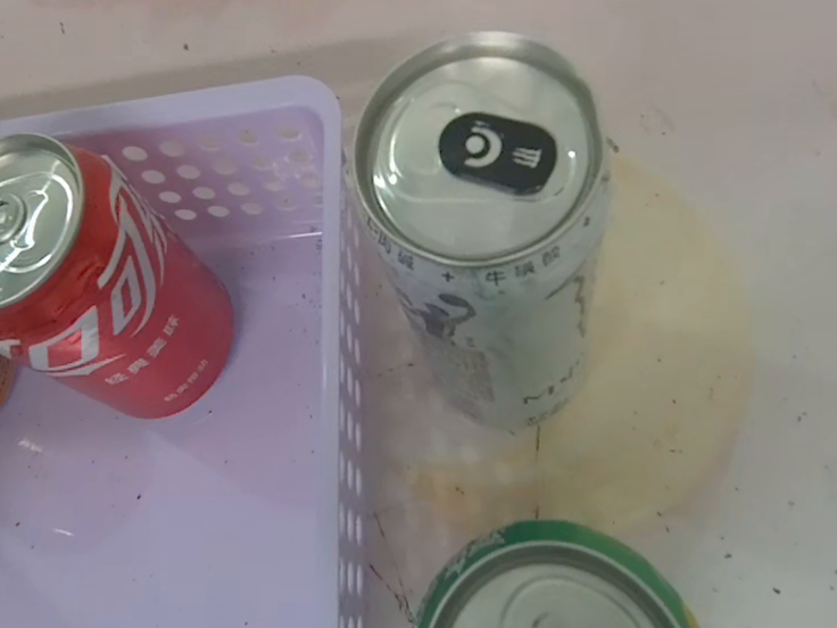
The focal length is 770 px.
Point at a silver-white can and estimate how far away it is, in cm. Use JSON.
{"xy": [482, 154], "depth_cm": 16.5}
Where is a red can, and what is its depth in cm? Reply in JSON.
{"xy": [58, 267], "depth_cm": 21.8}
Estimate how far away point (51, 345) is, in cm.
23.1
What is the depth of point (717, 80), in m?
0.32
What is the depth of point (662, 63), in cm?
32.6
